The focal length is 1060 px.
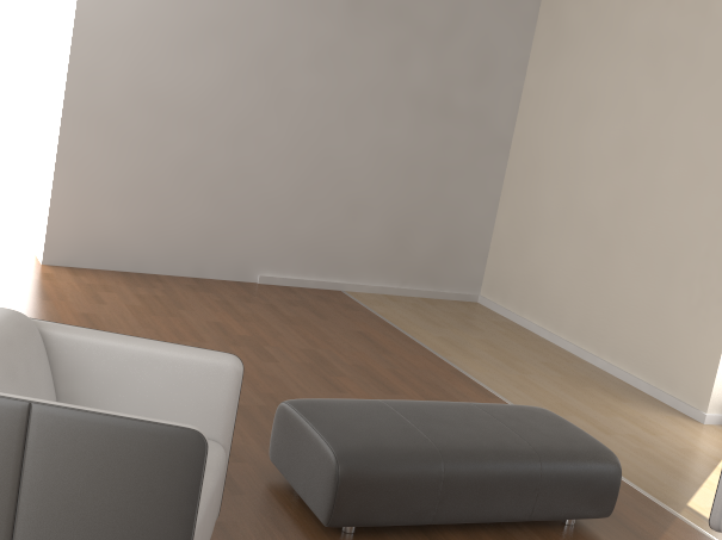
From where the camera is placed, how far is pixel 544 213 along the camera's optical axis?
25.7 ft

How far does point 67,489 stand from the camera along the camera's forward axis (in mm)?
2790

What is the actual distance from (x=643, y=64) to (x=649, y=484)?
3167 mm

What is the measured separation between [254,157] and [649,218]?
9.04 ft

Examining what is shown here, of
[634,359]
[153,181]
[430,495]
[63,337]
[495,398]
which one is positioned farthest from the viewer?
[153,181]

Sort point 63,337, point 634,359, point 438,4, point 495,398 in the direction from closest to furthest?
1. point 63,337
2. point 495,398
3. point 634,359
4. point 438,4

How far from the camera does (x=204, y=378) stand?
11.4 ft

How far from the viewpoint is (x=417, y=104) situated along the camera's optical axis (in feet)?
25.9

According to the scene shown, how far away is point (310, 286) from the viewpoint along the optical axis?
25.9 feet

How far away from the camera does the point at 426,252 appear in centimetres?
826

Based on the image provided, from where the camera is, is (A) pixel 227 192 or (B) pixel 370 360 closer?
(B) pixel 370 360

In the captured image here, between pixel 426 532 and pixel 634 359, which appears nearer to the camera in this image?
pixel 426 532

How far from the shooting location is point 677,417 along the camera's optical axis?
244 inches

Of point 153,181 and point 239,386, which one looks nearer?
point 239,386

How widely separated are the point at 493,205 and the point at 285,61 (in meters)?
2.08

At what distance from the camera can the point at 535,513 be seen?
4.08 metres

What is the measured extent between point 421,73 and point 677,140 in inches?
82.6

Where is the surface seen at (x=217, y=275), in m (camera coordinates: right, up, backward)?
(-1.02, -0.04, -7.61)

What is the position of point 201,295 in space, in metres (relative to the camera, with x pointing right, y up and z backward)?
(-1.05, -0.17, -7.07)

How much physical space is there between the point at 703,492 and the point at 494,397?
1350mm

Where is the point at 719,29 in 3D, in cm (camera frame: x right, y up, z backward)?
(219, 147, -635)

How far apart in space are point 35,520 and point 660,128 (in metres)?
5.08

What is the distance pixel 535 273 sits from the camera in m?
7.88
